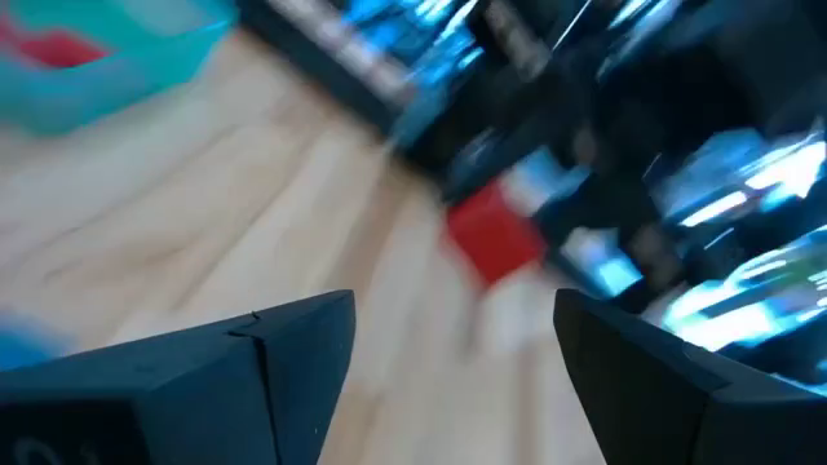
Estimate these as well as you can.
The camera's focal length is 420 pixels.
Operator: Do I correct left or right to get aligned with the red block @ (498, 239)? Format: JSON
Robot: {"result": "right"}
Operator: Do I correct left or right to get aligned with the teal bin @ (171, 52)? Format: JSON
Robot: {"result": "left"}
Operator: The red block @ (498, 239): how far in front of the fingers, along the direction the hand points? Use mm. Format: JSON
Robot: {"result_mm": 64}
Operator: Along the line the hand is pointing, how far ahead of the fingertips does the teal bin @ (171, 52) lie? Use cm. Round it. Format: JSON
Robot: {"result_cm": 25}
